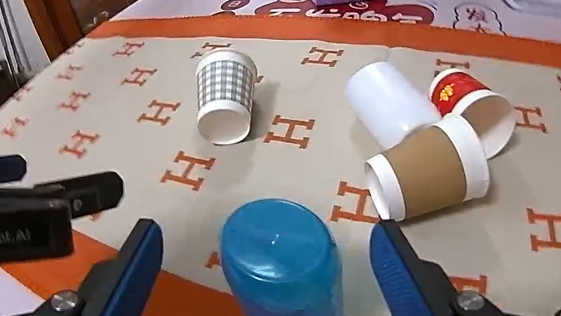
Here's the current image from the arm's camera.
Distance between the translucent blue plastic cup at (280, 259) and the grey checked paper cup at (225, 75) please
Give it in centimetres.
24.4
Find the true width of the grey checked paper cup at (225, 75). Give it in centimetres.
5.6
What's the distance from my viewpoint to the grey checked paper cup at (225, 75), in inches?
15.0
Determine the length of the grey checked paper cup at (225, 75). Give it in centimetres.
10.2
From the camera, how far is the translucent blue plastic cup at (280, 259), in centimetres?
17.2
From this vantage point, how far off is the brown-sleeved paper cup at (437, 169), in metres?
0.253
